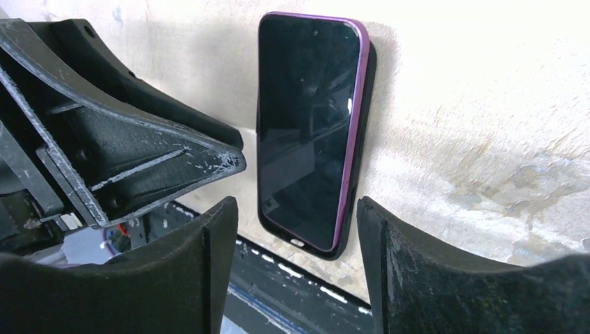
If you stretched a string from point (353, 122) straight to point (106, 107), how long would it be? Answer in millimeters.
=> About 120 mm, straight-line.
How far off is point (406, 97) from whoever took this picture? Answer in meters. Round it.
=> 0.16 m from the camera.
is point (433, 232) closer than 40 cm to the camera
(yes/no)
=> Yes.
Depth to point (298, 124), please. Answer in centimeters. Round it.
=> Approximately 18 cm.
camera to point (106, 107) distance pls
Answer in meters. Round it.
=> Roughly 0.14 m.
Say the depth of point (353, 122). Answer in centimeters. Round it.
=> 16 cm from the camera.
